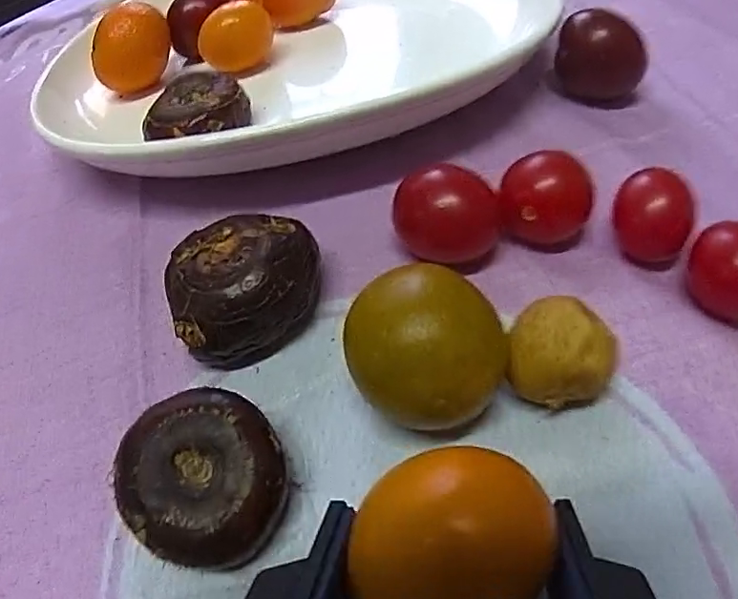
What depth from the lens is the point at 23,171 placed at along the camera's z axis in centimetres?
25.5

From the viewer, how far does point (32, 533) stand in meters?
0.14

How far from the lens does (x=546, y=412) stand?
14.2 cm

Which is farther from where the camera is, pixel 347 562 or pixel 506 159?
pixel 506 159

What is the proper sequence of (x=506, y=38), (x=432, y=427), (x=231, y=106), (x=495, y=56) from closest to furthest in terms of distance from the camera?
(x=432, y=427) < (x=495, y=56) < (x=231, y=106) < (x=506, y=38)

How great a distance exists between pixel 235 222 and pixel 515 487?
112mm

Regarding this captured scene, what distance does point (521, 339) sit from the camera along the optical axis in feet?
0.44

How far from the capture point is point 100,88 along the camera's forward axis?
0.900ft

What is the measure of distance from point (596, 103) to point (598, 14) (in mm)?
40

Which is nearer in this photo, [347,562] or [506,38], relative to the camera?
[347,562]

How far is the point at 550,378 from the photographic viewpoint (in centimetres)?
13.2

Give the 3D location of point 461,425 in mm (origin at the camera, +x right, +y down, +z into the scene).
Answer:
(23, 31, 143)

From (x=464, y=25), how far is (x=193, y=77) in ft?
0.45

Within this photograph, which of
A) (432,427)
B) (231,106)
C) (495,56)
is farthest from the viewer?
(231,106)

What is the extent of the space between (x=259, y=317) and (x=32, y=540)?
0.303 ft

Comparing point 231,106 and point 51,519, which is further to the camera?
point 231,106

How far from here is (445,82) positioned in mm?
179

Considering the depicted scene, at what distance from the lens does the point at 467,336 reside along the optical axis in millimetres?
126

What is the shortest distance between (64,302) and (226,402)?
0.10m

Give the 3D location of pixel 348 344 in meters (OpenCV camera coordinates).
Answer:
(-0.005, 0.010, 0.133)

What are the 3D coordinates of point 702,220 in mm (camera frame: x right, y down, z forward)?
(114, -31, 180)

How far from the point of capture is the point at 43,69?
0.33 meters

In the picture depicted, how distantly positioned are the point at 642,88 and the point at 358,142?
5.47 inches
